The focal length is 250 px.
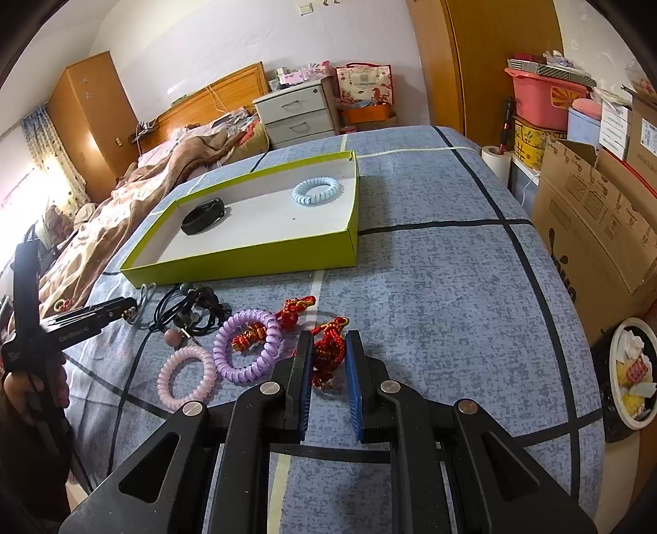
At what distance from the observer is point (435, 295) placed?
0.482 ft

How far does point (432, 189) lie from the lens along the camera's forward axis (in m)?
0.222

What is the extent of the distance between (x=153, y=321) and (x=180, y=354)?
0.233 feet

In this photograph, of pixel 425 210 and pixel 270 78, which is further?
pixel 270 78

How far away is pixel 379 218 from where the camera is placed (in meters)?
0.212

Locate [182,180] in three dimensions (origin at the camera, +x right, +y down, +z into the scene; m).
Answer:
(-0.511, -0.338, 0.746)

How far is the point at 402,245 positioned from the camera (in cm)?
18.3

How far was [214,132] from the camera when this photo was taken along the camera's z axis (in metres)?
1.272

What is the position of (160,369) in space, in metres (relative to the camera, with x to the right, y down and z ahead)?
(-0.132, 0.074, 0.159)

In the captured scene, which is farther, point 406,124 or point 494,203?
point 406,124

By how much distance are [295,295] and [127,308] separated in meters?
0.198

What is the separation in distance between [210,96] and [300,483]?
7.010ft

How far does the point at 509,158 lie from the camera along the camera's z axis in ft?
2.414

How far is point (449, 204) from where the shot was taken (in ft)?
0.660

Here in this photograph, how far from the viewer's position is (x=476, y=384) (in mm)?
104

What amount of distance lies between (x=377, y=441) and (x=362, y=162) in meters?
0.311

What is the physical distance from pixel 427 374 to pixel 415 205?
15.2 cm

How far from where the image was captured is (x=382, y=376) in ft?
0.274

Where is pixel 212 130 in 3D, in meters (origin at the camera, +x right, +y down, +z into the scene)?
(-0.732, -0.930, 1.308)

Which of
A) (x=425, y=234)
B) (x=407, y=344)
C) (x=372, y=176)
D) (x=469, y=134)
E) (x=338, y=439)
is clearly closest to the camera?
(x=338, y=439)

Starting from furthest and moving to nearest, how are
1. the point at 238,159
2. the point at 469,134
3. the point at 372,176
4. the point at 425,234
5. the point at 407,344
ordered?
the point at 238,159, the point at 469,134, the point at 372,176, the point at 425,234, the point at 407,344

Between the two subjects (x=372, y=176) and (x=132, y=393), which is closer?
(x=132, y=393)

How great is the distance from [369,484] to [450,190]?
9.53 inches
